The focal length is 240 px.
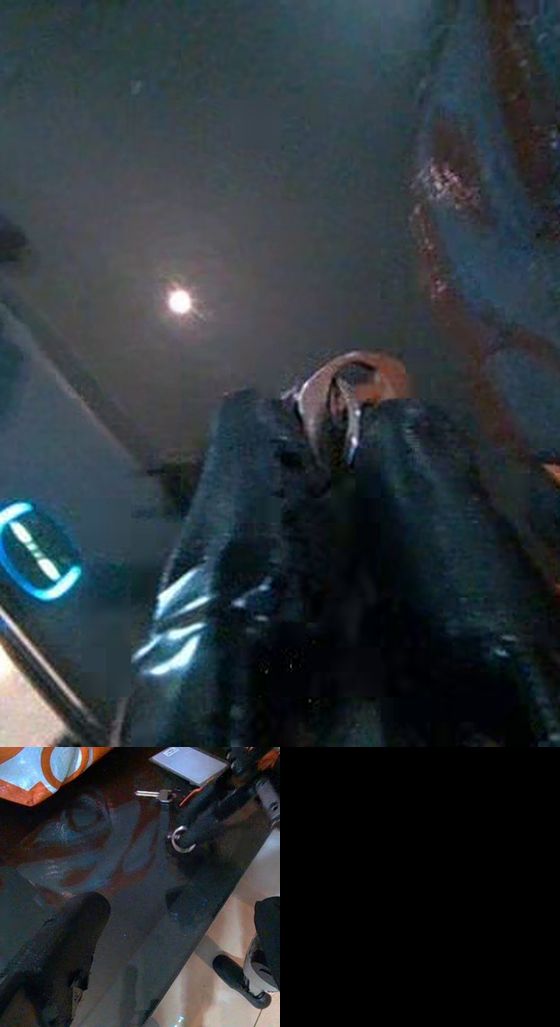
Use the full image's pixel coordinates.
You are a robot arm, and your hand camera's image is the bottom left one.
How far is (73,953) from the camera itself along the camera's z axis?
7.2 cm

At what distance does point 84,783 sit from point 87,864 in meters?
0.116

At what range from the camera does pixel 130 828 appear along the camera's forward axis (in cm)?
25.3

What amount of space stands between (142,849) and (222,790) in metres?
0.094

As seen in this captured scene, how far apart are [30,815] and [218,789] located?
8.09 inches

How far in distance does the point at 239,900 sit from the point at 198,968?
0.271 metres

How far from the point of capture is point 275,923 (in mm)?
82

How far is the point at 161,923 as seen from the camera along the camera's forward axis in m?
0.209

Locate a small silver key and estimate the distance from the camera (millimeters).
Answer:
[154,793], 268 millimeters

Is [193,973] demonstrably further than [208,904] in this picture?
Yes

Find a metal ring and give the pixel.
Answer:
(182, 840)

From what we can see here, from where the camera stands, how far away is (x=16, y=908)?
22.7 centimetres

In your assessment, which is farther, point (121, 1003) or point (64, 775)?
point (64, 775)

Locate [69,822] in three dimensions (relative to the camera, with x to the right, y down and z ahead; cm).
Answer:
(-7.7, -7.0, 26.4)

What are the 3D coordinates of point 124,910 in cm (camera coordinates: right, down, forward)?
(-1.4, 2.1, 21.7)

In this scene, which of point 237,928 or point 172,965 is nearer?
point 172,965

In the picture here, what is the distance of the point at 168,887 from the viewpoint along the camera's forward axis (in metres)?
0.221

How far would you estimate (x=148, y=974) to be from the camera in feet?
0.632

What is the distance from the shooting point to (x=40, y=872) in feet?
0.791
